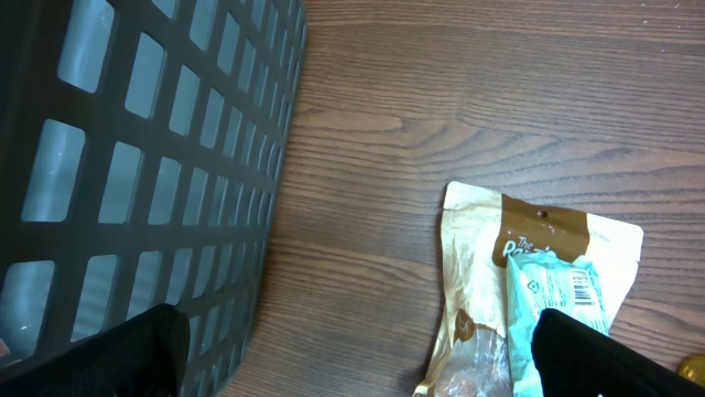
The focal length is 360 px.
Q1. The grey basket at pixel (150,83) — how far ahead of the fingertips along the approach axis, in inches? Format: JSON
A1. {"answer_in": 2.1}

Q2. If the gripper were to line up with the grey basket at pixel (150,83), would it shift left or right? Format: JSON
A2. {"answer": "left"}

